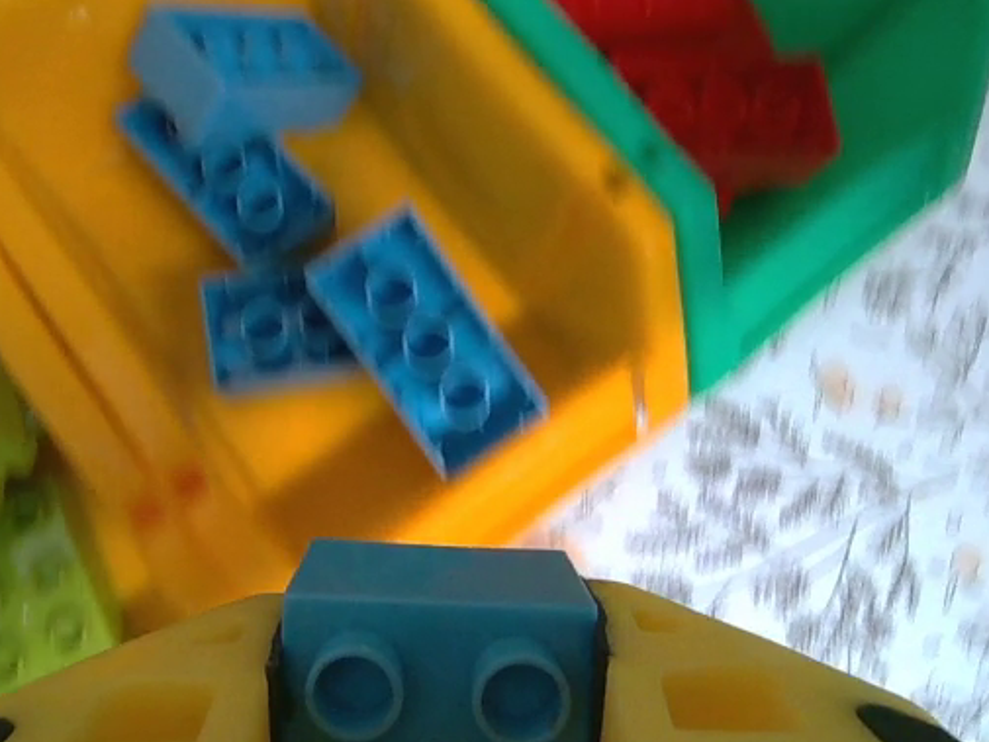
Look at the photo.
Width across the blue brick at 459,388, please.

roughly 30 millimeters

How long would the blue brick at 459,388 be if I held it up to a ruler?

Looks like 62 millimeters.

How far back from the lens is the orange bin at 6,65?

It's about 181 millimeters away.

